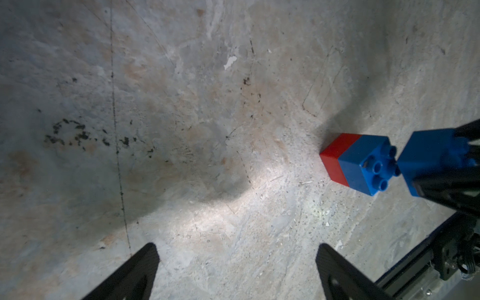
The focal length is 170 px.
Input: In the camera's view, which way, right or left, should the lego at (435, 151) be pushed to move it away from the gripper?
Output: Right
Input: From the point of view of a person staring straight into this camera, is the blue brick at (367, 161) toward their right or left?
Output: Left
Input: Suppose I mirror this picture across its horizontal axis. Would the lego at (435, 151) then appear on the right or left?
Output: Right
